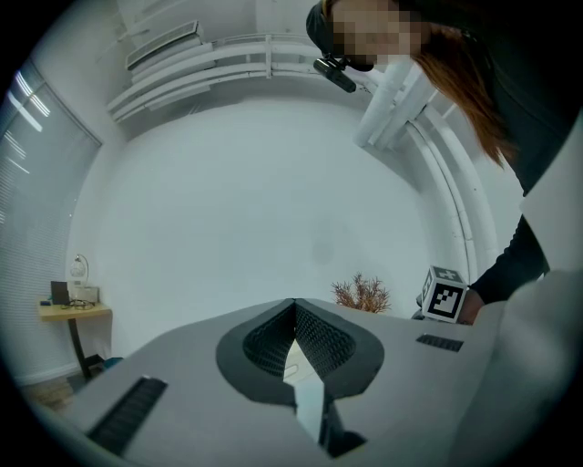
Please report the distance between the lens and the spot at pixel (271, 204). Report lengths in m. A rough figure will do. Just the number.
0.78
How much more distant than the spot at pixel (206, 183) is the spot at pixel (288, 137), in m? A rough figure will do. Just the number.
0.15
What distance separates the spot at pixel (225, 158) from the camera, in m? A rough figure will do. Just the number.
0.86
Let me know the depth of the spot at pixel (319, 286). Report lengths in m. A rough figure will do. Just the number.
0.67
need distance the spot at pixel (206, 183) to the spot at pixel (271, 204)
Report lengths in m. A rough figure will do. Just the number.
0.47
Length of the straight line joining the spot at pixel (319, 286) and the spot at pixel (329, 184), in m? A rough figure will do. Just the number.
0.62
